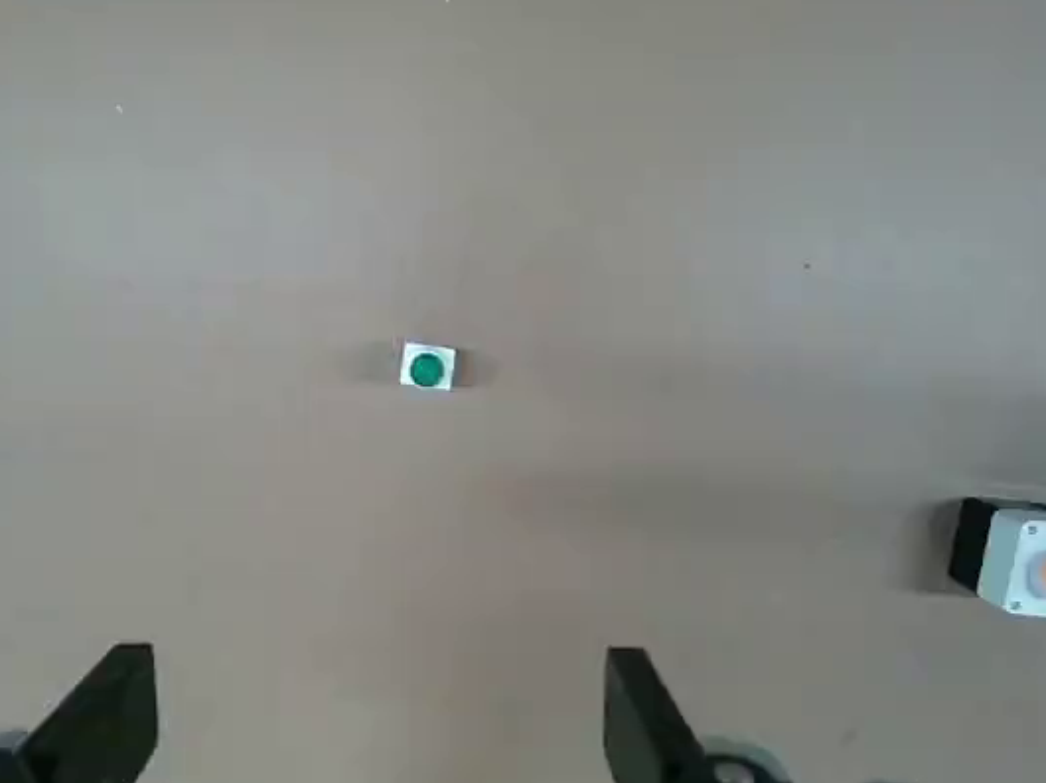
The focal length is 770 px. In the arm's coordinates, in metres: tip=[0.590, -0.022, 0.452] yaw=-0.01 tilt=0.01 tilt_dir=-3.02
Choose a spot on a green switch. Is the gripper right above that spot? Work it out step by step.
Green switch: pixel (427, 365)
Spot straight below the gripper: (431, 402)
Offset right in the picture ~ -0.001 m
Offset up in the picture ~ 0.034 m
Picture right, in the arm's axes = (cos(yaw), sin(yaw)) = (cos(-0.01), sin(-0.01)) = (1.000, -0.010)
Picture up, in the arm's axes = (-sin(yaw), cos(yaw)) = (0.010, 1.000)
Move = offset right * picture right + offset up * picture up = -0.001 * (1.000, -0.010) + 0.034 * (0.010, 1.000) = (-0.001, 0.034) m
New position = tip + move = (0.590, -0.022) + (-0.001, 0.034) = (0.589, 0.012) m
Distance to move = sqrt((-0.001)**2 + 0.034**2) = 0.034 m
Lined up (within 0.02 m)? 0.034 >= 0.02, so no
